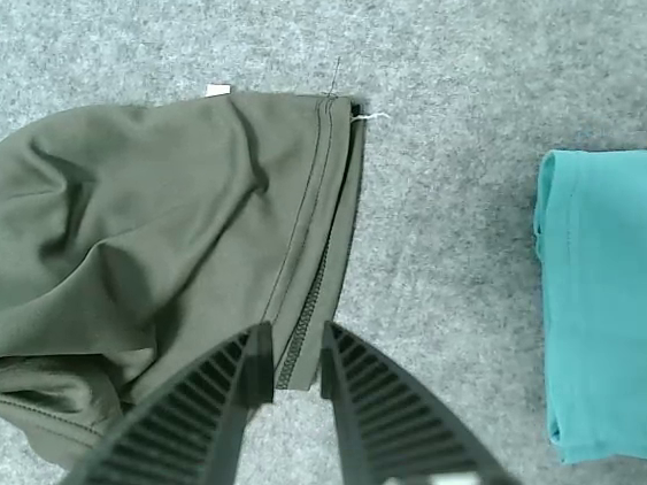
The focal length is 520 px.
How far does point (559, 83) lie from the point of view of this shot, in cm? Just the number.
27.4
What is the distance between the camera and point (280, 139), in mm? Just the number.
281
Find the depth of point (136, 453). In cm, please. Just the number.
8.5
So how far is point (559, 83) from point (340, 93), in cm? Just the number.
11.2
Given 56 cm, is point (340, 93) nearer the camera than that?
yes
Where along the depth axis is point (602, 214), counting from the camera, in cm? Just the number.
24.4
